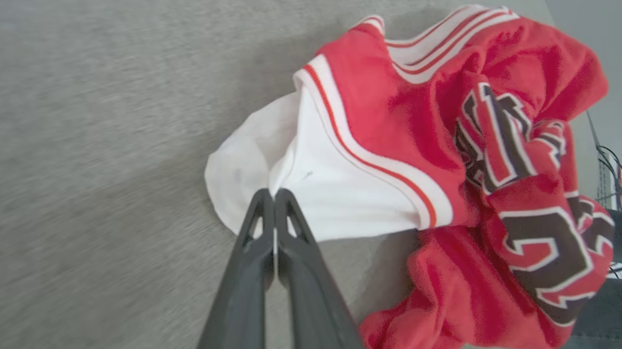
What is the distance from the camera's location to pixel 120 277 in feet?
0.43

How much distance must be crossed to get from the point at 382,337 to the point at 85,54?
22.2cm

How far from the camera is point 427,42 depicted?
0.23m

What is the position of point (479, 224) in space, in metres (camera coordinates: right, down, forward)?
(0.112, 0.033, 0.222)

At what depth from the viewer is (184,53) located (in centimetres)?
15.5

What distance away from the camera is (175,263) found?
0.467 feet

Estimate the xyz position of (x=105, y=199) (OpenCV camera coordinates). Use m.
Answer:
(-0.093, 0.012, 0.130)

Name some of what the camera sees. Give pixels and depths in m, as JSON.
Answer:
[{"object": "garment", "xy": [439, 141], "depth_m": 0.186}]

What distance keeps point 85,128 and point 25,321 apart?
0.08 m

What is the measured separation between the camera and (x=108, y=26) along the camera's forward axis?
5.42 inches

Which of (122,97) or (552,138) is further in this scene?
(552,138)

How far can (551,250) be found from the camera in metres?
0.18

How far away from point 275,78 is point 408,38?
0.13 meters

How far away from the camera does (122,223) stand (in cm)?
13.3

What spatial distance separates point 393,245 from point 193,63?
0.17 meters

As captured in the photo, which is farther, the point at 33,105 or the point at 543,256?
the point at 543,256

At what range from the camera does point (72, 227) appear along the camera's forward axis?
123 millimetres
